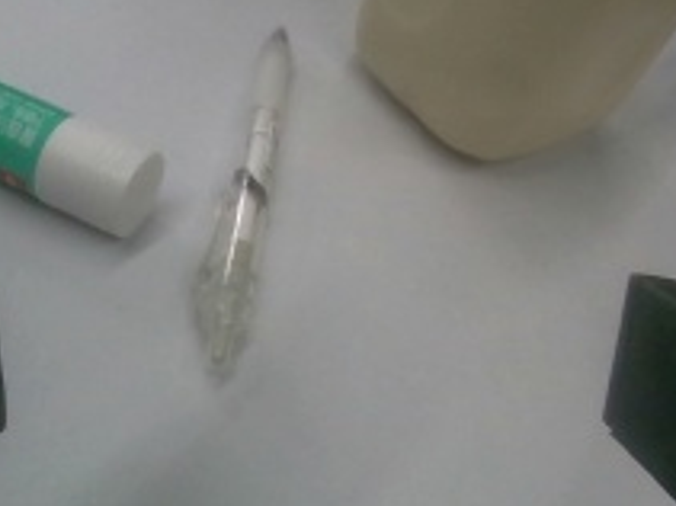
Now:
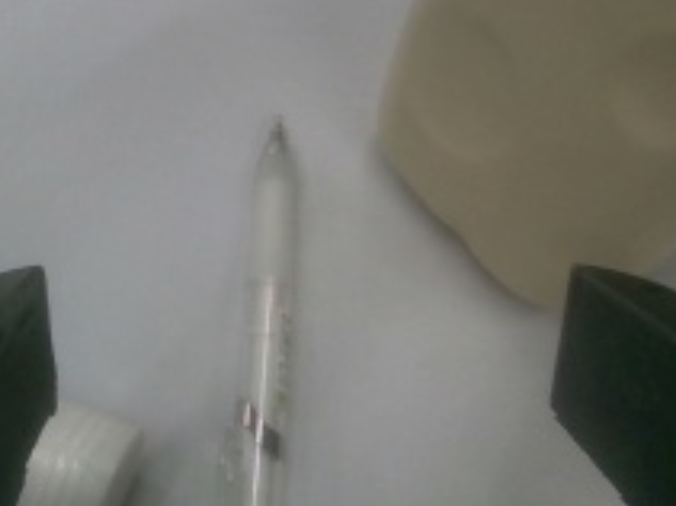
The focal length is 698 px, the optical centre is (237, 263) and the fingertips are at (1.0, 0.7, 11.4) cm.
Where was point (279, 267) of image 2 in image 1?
[273, 100]
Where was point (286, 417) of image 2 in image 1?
[271, 186]
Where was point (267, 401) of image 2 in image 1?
[258, 168]
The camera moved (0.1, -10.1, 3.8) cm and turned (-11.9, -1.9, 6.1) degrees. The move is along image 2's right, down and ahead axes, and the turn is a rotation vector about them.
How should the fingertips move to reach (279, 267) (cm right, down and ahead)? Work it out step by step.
In image 1: (273, 100)
Lens distortion: small
With the camera's turn undone = (273, 100) rotated by (11.9, 1.9, -6.1) degrees = (273, -68)
Parallax in y = -68 - 267 = -335 px
Pixels from centre = -68 - 263 = -331 px
Depth = (focal length * move down - pixels from centre * move ahead) / parallax = (698 * (-10.1) - (-331) * 3.8) / (-335) = (-7049.8 - (-1257.8)) / (-335) = -5792 / (-335) = 17.3 cm
Right of the camera = (x - centre x) * depth / focal length = (279 - 237) * 17.3 / 698 = 1.0 cm
Down from the camera = (y - centre y) * depth / focal length = (267 - 263) * 17.3 / 698 = 0.1 cm
Offset = (right, down, depth) - fingertips = (1.0, 0.1, 17.3) - (1.0, 0.7, 11.4) = (0.0, -0.6, 5.9) cm
Between the fingers? no
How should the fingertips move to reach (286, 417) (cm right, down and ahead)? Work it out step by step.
In image 1: (271, 186)
Lens distortion: small
With the camera's turn undone = (271, 186) rotated by (11.9, 1.9, -6.1) degrees = (280, 29)
Parallax in y = 29 - 417 = -388 px
Pixels from centre = 29 - 263 = -234 px
Depth = (focal length * move down - pixels from centre * move ahead) / parallax = (698 * (-10.1) - (-234) * 3.8) / (-388) = (-7049.8 - (-889.2)) / (-388) = -6160.6 / (-388) = 15.9 cm
Right of the camera = (x - centre x) * depth / focal length = (286 - 237) * 15.9 / 698 = 1.1 cm
Down from the camera = (y - centre y) * depth / focal length = (417 - 263) * 15.9 / 698 = 3.5 cm
Offset = (right, down, depth) - fingertips = (1.1, 3.5, 15.9) - (1.0, 0.7, 11.4) = (0.1, 2.8, 4.5) cm
Between the fingers? no
